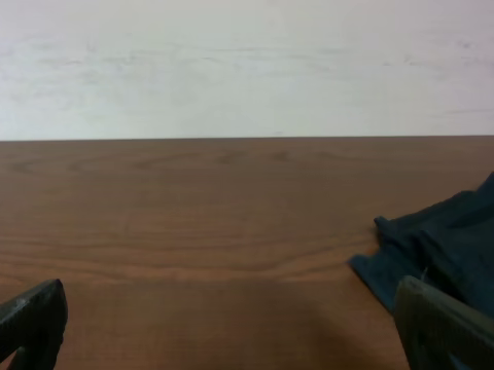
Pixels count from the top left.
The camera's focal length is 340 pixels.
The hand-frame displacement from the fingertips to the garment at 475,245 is 24.8 centimetres to the right, 12.3 centimetres down and 20.7 centimetres forward.
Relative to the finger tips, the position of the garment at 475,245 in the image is higher.
